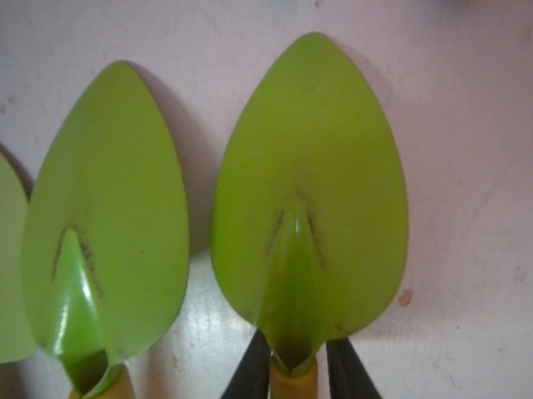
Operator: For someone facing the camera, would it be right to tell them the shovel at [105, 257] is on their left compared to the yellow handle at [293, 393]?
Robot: no
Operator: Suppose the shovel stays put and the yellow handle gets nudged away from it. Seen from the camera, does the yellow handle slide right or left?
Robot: right
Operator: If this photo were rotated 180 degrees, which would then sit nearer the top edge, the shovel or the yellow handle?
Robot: the yellow handle
